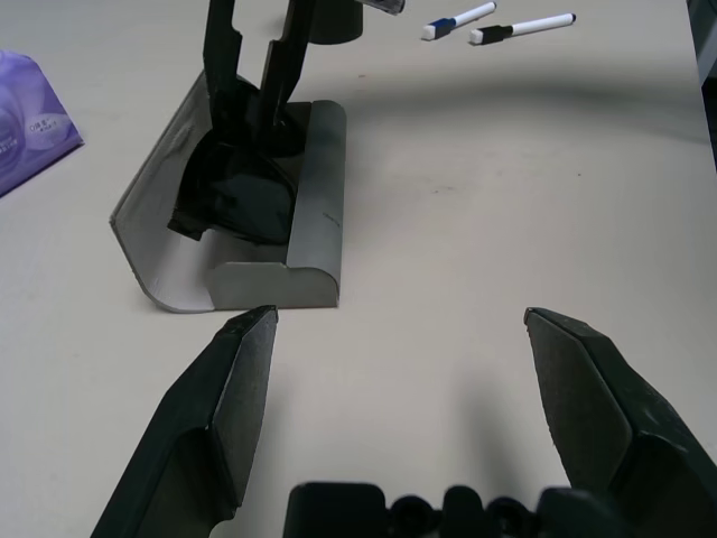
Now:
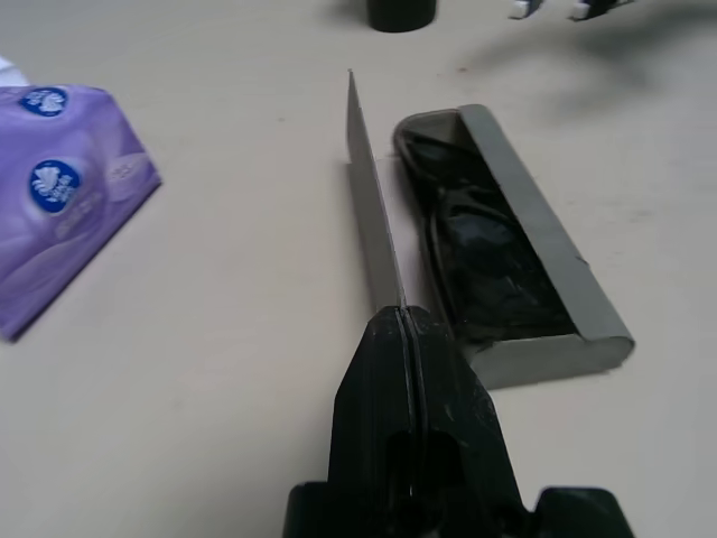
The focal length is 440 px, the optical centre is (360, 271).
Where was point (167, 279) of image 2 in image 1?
[58, 212]
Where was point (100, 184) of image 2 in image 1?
[17, 132]
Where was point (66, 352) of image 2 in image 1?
out of view
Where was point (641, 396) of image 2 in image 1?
[376, 311]
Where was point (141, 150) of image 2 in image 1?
[63, 112]
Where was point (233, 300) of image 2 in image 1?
[102, 229]
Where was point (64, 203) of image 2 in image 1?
out of view
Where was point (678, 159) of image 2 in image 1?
[497, 152]
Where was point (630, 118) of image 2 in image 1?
[476, 120]
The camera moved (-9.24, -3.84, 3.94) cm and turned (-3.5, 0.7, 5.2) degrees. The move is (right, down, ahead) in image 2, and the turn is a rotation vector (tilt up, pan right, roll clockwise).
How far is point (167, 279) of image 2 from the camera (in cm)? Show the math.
In image 1: (58, 212)
Lens distortion: small
Corrected for the turn = (58, 212) rotated by (3.5, -0.7, -5.2) degrees = (42, 212)
Parallax in x = 42 - 167 = -125 px
Pixels from centre = 42 - 360 = -318 px
Depth = (focal length * move right - pixels from centre * move ahead) / parallax = (440 * (-9.24) - (-318) * 3.94) / (-125) = (-4065.6 - (-1252.92)) / (-125) = -2812.68 / (-125) = 22.5 cm
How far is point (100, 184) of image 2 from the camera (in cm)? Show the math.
In image 1: (17, 132)
Lens distortion: small
Corrected for the turn = (17, 132) rotated by (3.5, -0.7, -5.2) degrees = (-11, 133)
Parallax in x = -11 - 100 = -111 px
Pixels from centre = -11 - 360 = -371 px
Depth = (focal length * move right - pixels from centre * move ahead) / parallax = (440 * (-9.24) - (-371) * 3.94) / (-111) = (-4065.6 - (-1461.74)) / (-111) = -2603.86 / (-111) = 23.5 cm
